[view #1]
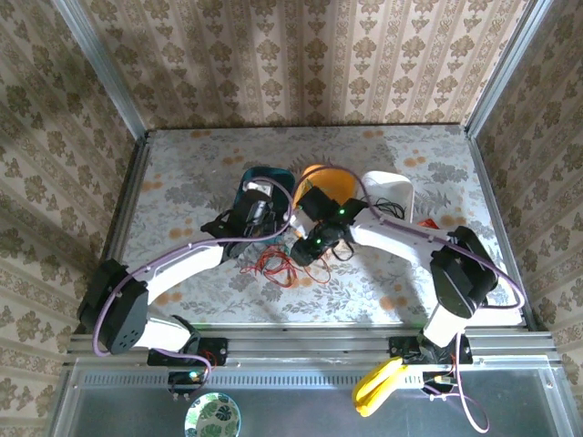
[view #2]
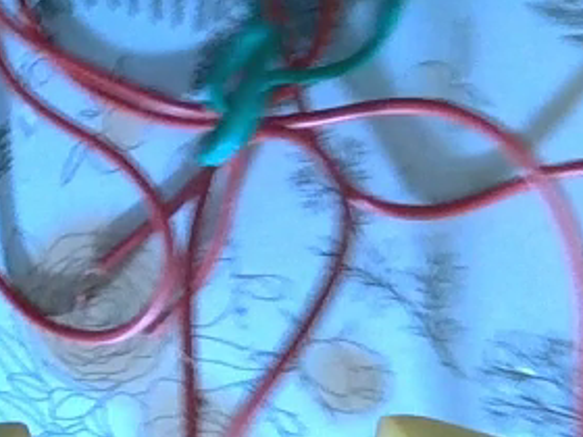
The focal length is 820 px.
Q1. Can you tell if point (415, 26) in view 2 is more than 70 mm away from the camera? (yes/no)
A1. yes

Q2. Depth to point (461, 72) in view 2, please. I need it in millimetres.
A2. 169 mm

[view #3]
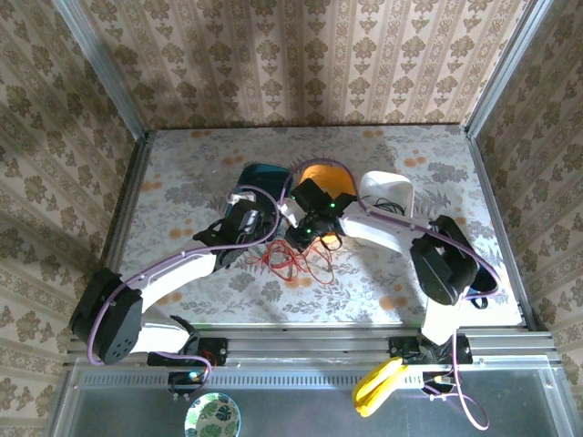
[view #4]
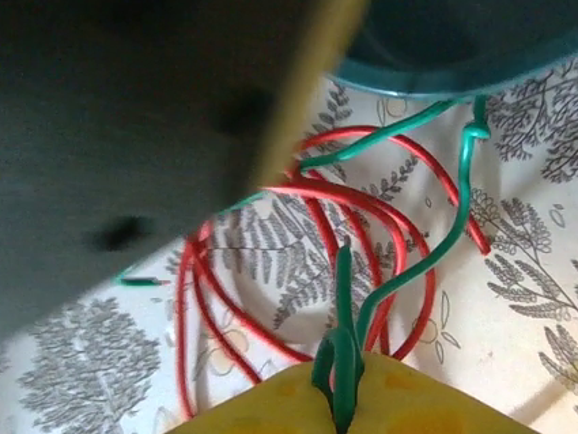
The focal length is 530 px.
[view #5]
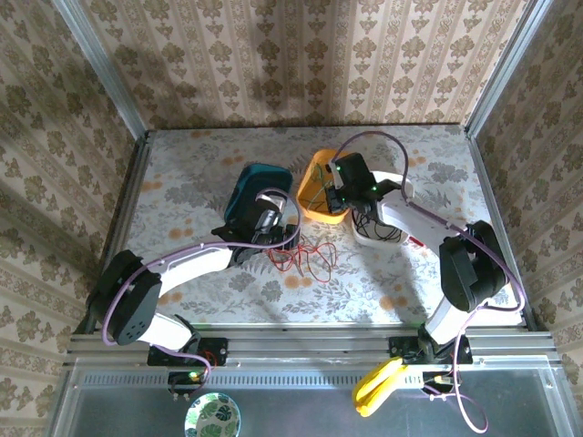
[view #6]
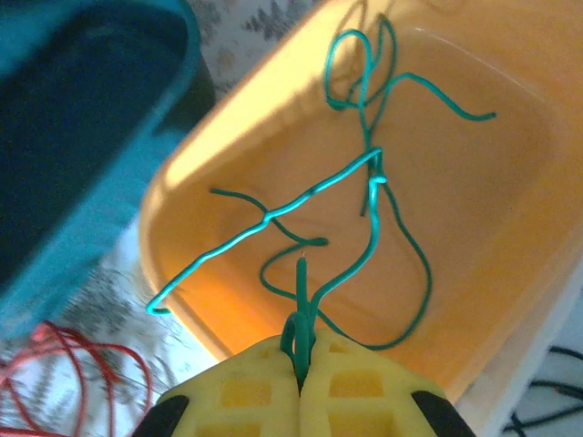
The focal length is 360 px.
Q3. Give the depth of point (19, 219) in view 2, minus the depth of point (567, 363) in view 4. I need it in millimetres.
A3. 31 mm

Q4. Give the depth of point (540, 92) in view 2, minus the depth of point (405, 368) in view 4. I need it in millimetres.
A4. 81 mm

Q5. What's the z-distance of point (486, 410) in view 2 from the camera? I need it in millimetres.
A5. 178 mm

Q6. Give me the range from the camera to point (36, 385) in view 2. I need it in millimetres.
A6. 192 mm

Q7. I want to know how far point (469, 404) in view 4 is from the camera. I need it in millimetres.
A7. 73 mm

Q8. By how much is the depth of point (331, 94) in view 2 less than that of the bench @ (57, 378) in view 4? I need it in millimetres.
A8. 41 mm

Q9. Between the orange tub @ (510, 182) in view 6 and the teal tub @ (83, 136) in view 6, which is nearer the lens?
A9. the orange tub

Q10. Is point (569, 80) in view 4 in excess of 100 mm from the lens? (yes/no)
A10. yes

